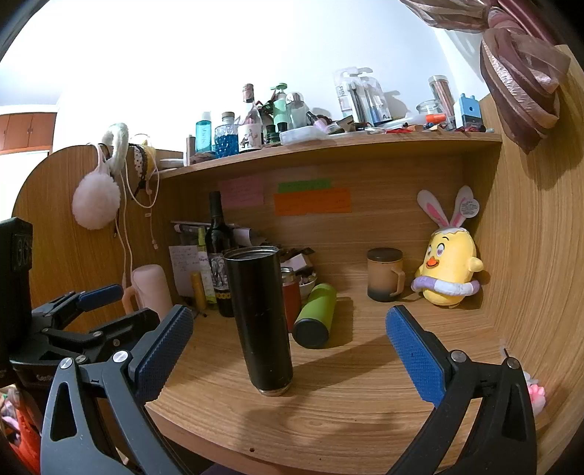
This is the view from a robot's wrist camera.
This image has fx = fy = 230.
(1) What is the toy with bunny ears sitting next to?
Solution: A brown mug
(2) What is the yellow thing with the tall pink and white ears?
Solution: It is a plush toy chick wearing bunny ears.
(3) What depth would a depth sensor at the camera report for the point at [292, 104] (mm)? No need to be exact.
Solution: 453 millimetres
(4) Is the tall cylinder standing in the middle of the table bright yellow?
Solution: No, it is black.
